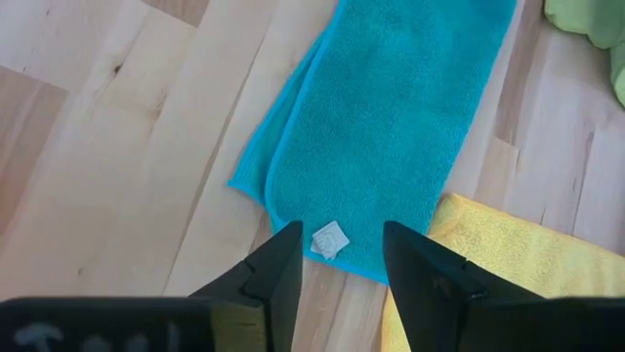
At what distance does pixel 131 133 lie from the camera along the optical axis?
20.4 cm

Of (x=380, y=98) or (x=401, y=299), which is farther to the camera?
(x=380, y=98)

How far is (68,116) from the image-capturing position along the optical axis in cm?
19.4

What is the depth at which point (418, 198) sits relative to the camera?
0.258 meters

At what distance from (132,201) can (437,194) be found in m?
0.228

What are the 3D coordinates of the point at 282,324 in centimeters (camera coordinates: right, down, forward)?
(-0.7, 3.3, 7.2)

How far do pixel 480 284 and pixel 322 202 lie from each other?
175mm

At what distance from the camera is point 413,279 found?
80 mm

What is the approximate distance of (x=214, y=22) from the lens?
223 mm

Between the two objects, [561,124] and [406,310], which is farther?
[561,124]

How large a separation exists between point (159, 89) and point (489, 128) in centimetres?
28.1

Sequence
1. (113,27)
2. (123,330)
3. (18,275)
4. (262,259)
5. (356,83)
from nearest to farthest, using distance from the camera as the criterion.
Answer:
(123,330) < (262,259) < (18,275) < (113,27) < (356,83)

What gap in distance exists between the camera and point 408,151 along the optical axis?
257mm

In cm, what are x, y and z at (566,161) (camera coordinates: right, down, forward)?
(26.2, -1.7, 32.3)

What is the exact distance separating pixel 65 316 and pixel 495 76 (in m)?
0.351

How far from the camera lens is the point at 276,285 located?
0.064 metres

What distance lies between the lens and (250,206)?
0.225 m

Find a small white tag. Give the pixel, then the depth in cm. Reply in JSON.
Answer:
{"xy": [331, 240], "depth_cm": 23.3}
